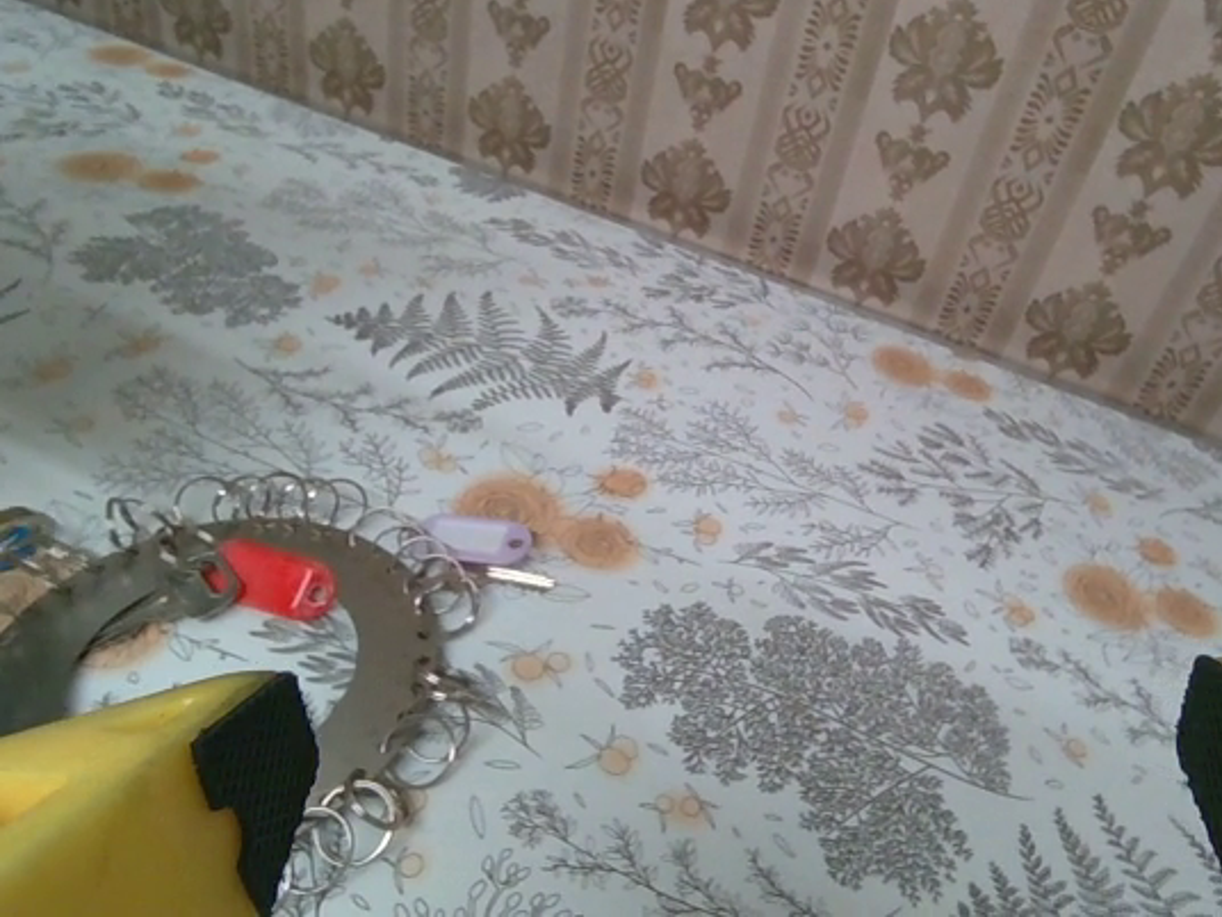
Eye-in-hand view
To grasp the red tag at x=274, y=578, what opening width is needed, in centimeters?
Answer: About 2.3 centimeters
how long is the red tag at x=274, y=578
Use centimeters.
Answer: About 4.2 centimeters
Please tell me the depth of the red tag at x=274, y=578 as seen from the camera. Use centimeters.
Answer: About 32.6 centimeters
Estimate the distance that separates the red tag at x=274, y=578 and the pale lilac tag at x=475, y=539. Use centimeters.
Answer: About 7.3 centimeters
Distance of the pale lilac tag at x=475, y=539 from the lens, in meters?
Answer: About 0.360 meters
